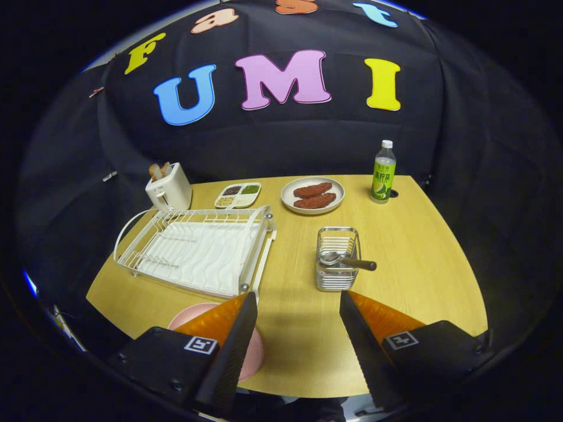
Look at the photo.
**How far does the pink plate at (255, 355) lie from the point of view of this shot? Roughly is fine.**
9 in.

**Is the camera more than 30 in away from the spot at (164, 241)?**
No.

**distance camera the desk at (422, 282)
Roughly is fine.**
11 in.

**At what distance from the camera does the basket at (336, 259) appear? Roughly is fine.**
It's 13 in away.

